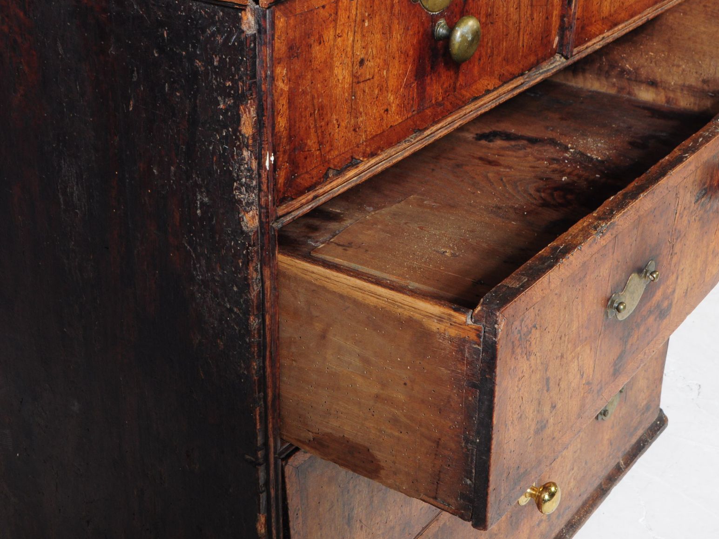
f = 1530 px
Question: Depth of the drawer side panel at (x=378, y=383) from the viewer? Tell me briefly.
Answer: Somewhere near 4.6 ft.

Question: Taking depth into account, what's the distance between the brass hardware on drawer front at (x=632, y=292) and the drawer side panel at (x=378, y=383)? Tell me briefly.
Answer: 1.0 ft or so.

